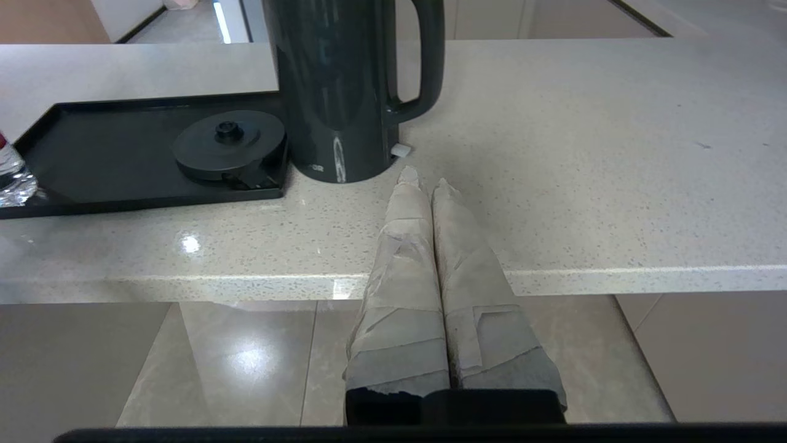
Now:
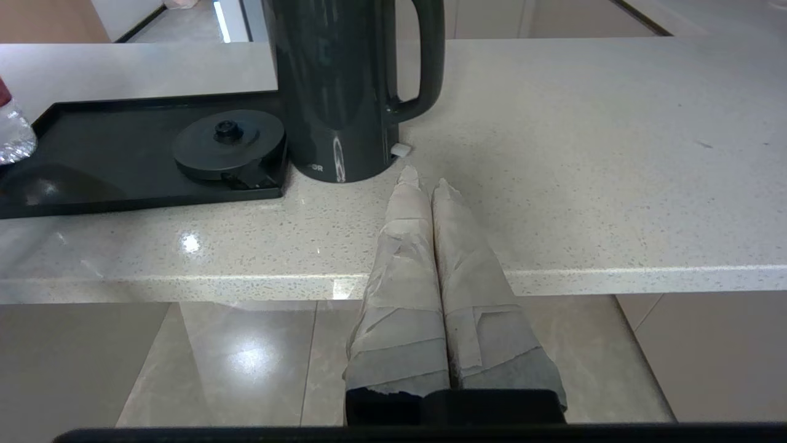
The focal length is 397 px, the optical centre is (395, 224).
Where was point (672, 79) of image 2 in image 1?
[671, 79]
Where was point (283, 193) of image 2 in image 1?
[284, 193]
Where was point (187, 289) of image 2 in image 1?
[188, 289]
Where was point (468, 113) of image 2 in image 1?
[468, 114]
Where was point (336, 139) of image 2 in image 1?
[336, 139]
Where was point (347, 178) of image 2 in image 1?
[347, 179]
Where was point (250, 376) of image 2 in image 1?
[250, 377]
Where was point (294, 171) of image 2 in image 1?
[294, 171]
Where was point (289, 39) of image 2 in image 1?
[290, 40]
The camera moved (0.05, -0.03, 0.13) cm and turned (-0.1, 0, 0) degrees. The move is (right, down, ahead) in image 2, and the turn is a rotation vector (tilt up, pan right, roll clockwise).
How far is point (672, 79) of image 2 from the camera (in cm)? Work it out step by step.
In image 1: (671, 79)
Lens distortion: small
Corrected for the turn = (671, 79) rotated by (0.1, 0, 0) degrees = (671, 78)
Disparity in x = 671 - 672 = -1 px, too small to triangulate
Depth by eye ≈ 65.0 cm
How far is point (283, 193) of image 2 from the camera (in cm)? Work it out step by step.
In image 1: (284, 193)
Lens distortion: small
Corrected for the turn = (284, 193) rotated by (0.1, 0, 0) degrees = (284, 192)
Disparity in x = 284 - 283 = 1 px, too small to triangulate
Depth by eye ≈ 44.5 cm
